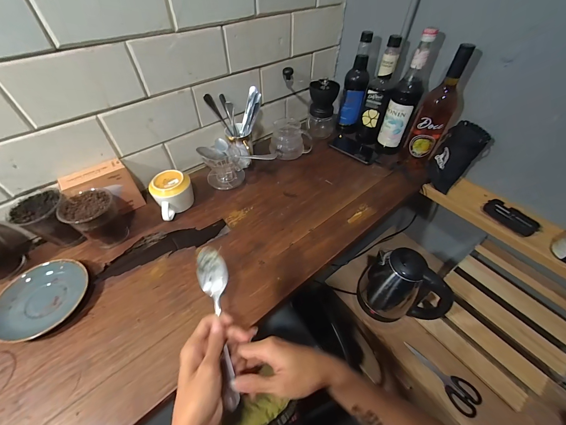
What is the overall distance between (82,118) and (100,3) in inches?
7.49

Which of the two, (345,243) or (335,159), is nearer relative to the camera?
(345,243)

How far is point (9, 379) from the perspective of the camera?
1.168ft

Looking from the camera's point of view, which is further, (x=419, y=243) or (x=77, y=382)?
(x=419, y=243)

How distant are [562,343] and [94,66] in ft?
3.683

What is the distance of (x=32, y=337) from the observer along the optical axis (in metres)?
0.391

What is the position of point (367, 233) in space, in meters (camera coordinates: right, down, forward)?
(0.323, 0.079, 0.932)

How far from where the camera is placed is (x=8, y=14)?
338mm

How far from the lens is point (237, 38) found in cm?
55.5

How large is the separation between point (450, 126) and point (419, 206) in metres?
0.277

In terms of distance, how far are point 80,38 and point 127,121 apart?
5.69 inches

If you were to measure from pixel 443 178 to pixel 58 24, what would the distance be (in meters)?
0.847

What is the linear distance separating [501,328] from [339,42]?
89.7 cm

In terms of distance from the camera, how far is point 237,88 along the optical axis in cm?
62.0

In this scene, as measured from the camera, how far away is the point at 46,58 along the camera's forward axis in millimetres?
387

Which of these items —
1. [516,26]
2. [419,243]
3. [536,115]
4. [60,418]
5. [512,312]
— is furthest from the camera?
[419,243]

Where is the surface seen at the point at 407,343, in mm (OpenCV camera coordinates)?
(340, 358, 665)

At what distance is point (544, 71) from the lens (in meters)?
0.413

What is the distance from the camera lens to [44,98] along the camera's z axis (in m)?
0.409

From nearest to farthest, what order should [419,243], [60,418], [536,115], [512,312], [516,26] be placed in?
1. [60,418]
2. [536,115]
3. [516,26]
4. [512,312]
5. [419,243]

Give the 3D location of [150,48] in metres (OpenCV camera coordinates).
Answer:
(-0.253, -0.311, 0.462)

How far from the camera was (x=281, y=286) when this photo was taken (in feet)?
1.488

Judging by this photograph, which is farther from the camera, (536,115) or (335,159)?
(335,159)
